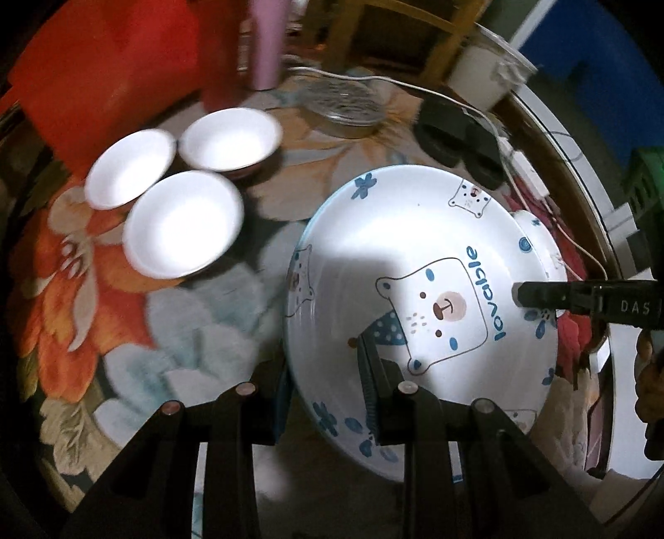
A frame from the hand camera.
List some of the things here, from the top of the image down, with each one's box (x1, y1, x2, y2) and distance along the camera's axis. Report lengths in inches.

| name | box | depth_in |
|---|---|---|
| black sandal | [413, 99, 474, 168] | 13.9 |
| white bowl | [179, 108, 283, 172] | 10.5 |
| black sandal | [463, 120, 507, 190] | 14.6 |
| white power strip | [498, 137, 549, 201] | 17.4 |
| white bowl | [123, 171, 244, 279] | 8.7 |

